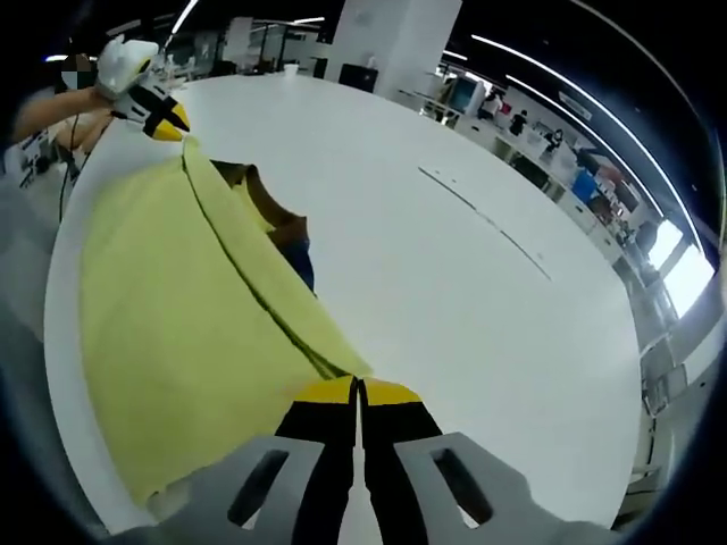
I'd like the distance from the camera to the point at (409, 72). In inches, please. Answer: 79.6 inches.
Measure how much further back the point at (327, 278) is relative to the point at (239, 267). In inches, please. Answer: 1.0 inches.
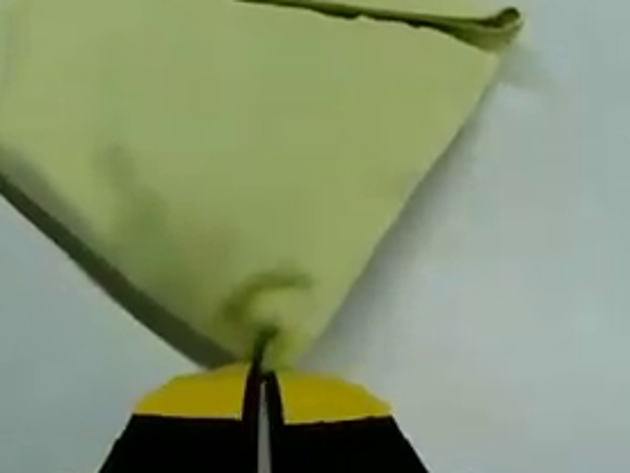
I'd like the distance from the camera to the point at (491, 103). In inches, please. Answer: 6.9 inches.
